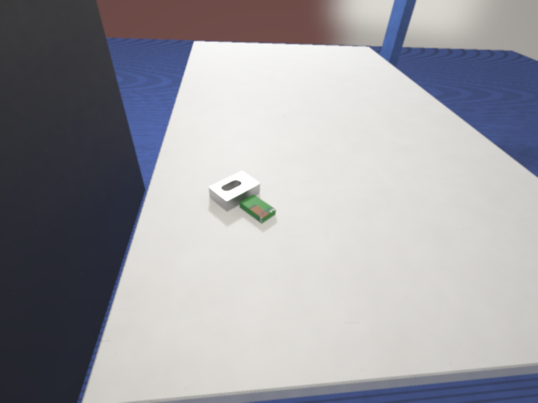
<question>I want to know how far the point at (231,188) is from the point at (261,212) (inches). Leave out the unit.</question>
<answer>3</answer>
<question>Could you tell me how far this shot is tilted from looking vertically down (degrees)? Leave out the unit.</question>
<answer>50</answer>
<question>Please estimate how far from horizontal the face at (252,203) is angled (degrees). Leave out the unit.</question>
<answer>0</answer>
